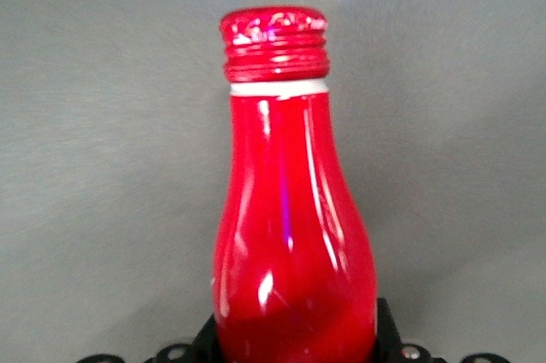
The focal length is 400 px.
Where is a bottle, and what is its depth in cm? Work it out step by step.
Location: (295, 278)
Edges: (222, 216), (359, 216)
Apparent span = 359 - 222 = 137 px
Actual span ≈ 3.9 cm
Depth = focal length * actual span / apparent span = 400 * 3.9 / 137 = 11.4 cm
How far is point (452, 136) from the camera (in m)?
0.163
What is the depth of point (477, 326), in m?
0.189
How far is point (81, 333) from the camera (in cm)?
17.8
